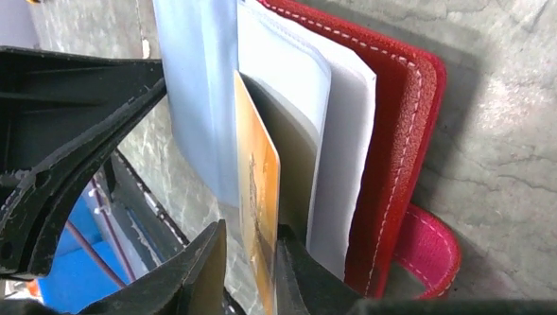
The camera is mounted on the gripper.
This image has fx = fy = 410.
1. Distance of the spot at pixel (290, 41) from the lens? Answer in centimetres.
11.2cm
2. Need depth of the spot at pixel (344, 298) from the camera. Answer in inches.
3.1in
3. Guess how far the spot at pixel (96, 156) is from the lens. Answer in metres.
0.199m
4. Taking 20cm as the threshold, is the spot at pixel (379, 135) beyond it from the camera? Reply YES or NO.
NO
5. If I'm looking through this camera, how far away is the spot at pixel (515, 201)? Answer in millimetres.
89mm
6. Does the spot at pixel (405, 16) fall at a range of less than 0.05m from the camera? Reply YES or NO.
NO
